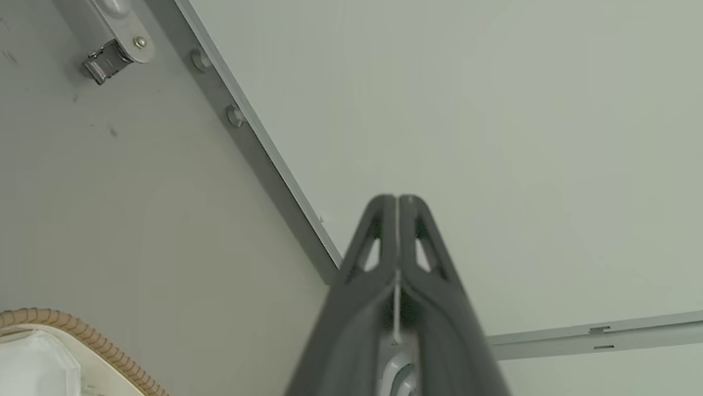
Q1. The spot at (647, 218) — depth?
A1. 0.673m

Q2. Checking: how far is the spot at (179, 290) from my camera right now?
A2. 0.649m

Q3. Give the range difference of the spot at (315, 281) relative to the spot at (644, 103).
A3. 0.353m

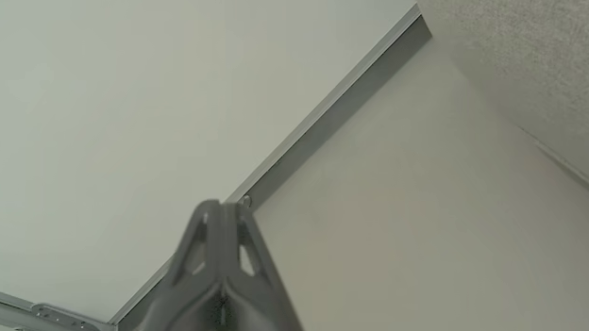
Q4. The spot at (580, 282) — depth?
A4. 0.480m

Q5. Checking: how far is the spot at (480, 289) from my camera right now?
A5. 0.537m

